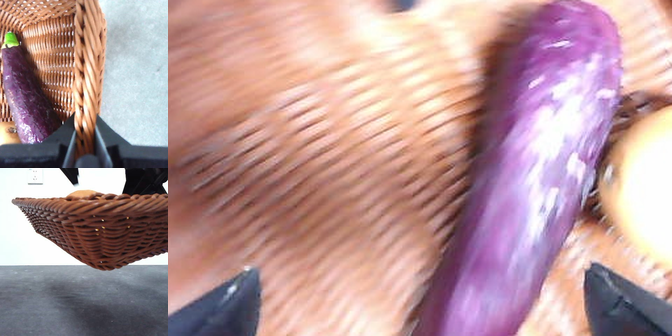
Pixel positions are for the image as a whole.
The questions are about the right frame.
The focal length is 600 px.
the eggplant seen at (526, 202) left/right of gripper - right
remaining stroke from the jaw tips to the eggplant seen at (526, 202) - 49 mm
